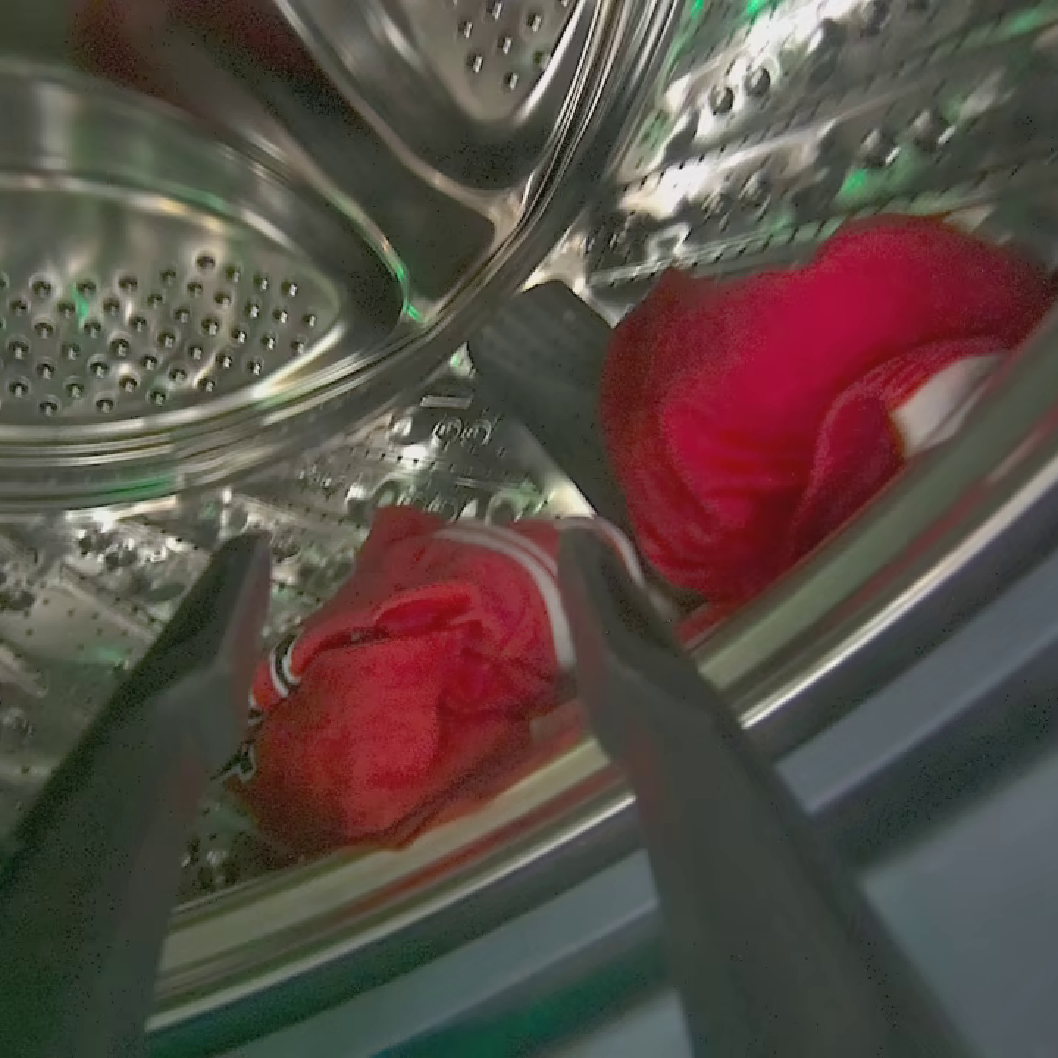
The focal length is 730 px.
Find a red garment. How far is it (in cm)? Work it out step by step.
Pixel: (407, 688)
Edges: (322, 609), (522, 757)
Size in the image = sqrt((522 - 322)^2 + (757 - 609)^2) = 249 px
Physical size ≈ 6.4 cm
Distance from the camera = focal length * physical size / size in the image = 730 * 6.4 / 249 = 18.8 cm
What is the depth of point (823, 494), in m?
0.181
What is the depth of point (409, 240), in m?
0.383
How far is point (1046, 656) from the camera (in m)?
0.124
